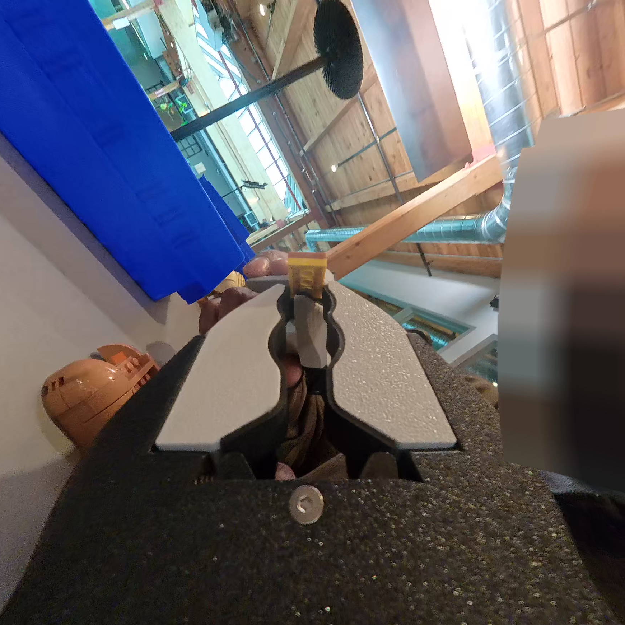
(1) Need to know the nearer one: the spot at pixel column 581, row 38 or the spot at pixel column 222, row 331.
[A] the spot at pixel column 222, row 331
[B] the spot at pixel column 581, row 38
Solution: [A]
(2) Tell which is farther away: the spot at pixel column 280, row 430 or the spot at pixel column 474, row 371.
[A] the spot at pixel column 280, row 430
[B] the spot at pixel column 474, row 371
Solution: [B]
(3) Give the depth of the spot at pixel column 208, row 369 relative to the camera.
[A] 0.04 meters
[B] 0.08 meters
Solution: [B]
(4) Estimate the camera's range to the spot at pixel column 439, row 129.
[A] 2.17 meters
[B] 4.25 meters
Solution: [A]
